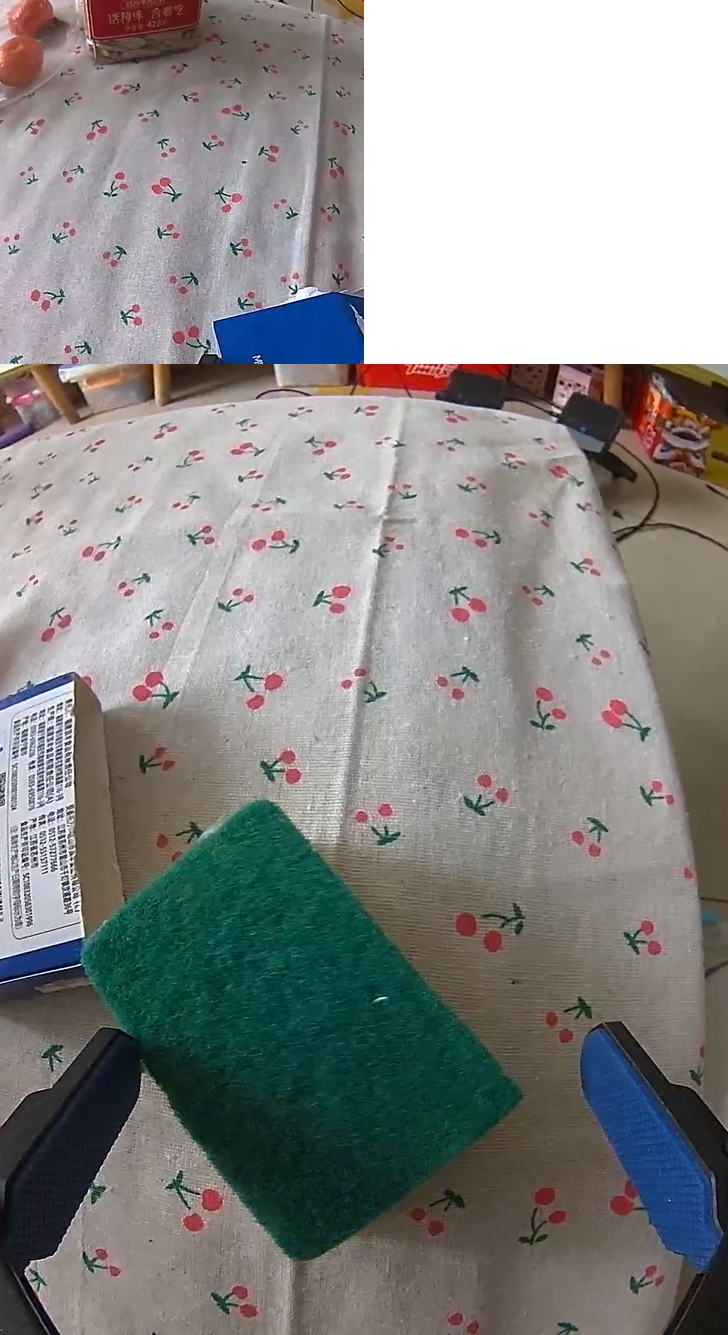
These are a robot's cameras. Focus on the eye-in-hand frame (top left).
Quick check: how far is the surface at (118,210) from the surface at (313,256)? Answer in centimeters. Digits only.
Answer: 11.1
Which one is farther, camera-wise: the surface at (152,112) or the surface at (313,256)?
Answer: surface at (152,112)
how far away is the surface at (97,69) from the camera in this shot
Answer in centimeters. Digits only.
Answer: 29.4
